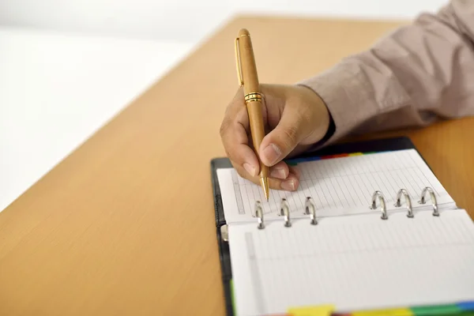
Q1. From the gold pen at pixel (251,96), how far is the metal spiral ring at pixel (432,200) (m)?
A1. 0.154 m

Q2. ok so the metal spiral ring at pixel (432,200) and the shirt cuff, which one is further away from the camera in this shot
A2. The shirt cuff

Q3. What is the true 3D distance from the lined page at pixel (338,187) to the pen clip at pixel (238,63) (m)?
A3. 0.126 m

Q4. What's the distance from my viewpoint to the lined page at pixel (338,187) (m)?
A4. 0.597 m

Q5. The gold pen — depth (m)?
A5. 0.599 m

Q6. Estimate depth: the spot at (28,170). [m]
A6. 0.799 m

